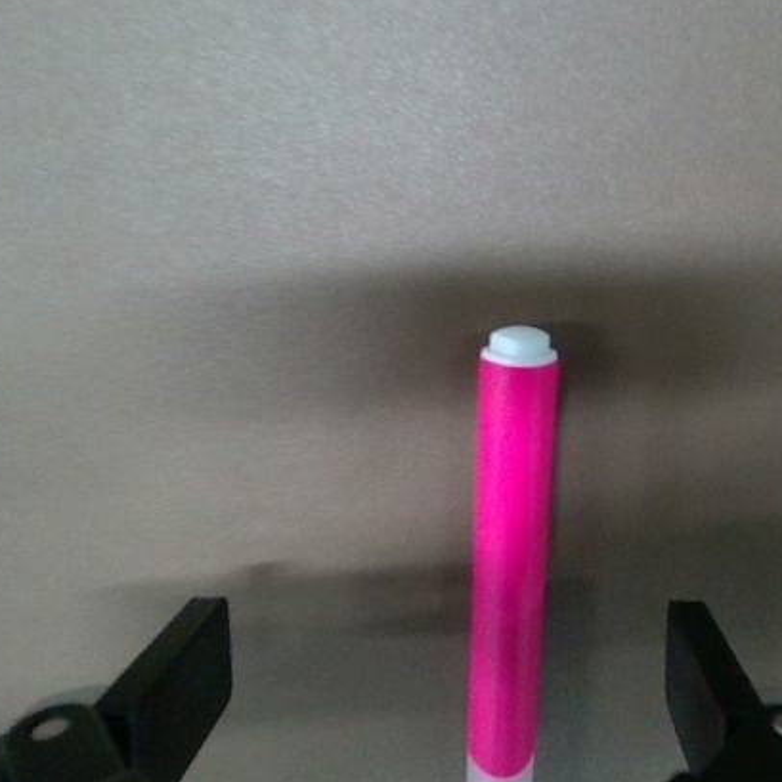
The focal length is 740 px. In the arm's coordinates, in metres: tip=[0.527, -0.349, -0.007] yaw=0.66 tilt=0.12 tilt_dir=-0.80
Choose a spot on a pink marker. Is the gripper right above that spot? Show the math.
Pink marker: at (519, 366)
Spot straight below the gripper: (451, 614)
Error right in the picture ≈ 0.016 m
Error up in the picture ≈ 0.060 m
Picture right, in the arm's axes = (cos(yaw), sin(yaw)) = (cos(0.66), sin(0.66)) = (0.790, 0.613)
Picture up, in the arm's axes = (-sin(yaw), cos(yaw)) = (-0.613, 0.790)
Move = error right · picture right + error up · picture up = 0.016 · (0.790, 0.613) + 0.060 · (-0.613, 0.790) = (-0.024, 0.057) m
New position = tip + move = (0.527, -0.349) + (-0.024, 0.057) = (0.503, -0.292) m
Length of the move = √((-0.024)² + 0.057²) = 0.062 m
Lined up (within 0.02 m)? 0.062 ≥ 0.02, so no
